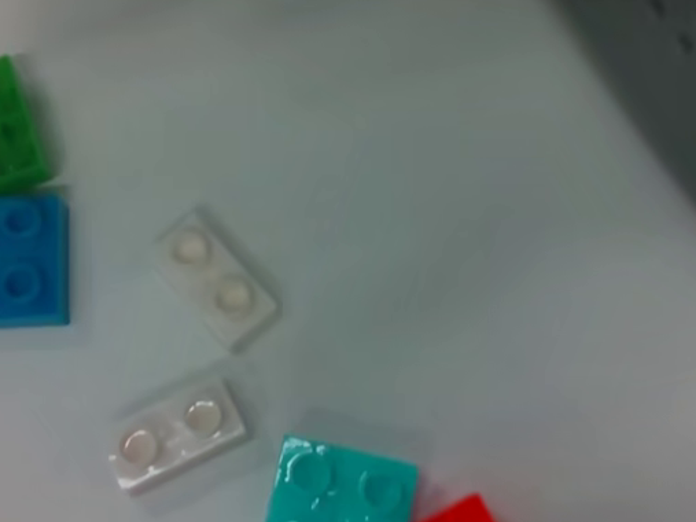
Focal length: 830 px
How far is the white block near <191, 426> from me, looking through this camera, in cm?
About 18.7 centimeters.
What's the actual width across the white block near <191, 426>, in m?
About 0.016 meters.
